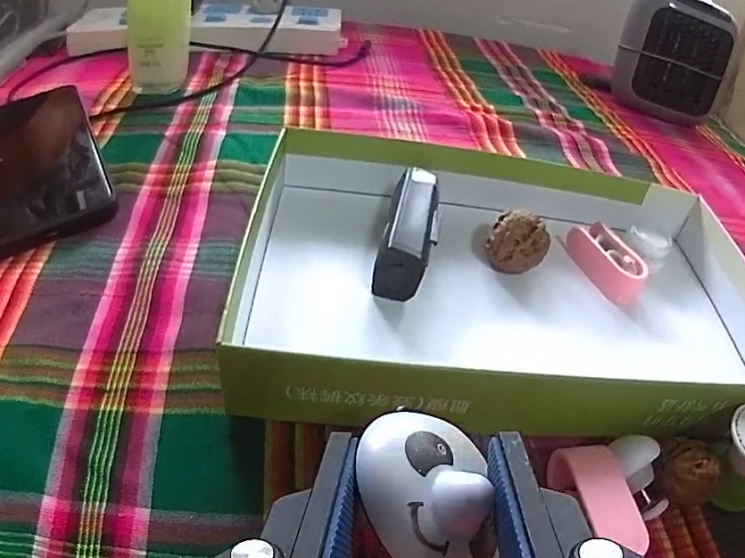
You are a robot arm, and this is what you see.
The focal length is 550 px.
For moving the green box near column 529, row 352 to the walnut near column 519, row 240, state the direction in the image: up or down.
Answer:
up
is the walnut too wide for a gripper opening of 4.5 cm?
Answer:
no
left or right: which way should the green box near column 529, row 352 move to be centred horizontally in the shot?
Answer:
left
